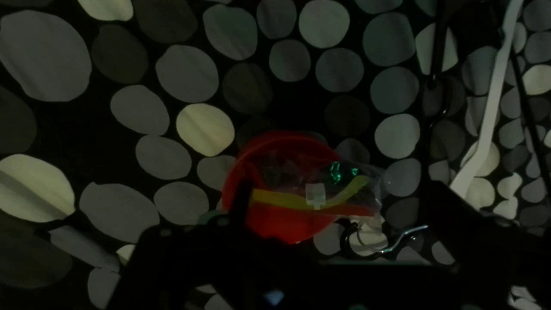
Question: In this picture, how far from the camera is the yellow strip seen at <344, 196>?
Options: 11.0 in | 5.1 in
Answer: 11.0 in

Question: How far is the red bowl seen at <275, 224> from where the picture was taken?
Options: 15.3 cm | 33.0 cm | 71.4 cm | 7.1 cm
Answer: 33.0 cm

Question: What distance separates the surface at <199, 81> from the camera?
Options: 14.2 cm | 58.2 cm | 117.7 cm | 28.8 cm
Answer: 28.8 cm

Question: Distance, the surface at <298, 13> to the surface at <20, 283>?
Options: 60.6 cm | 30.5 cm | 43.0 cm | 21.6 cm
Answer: 43.0 cm

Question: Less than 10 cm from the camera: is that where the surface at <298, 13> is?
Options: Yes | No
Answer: No

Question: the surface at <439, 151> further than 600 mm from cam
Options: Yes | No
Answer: No

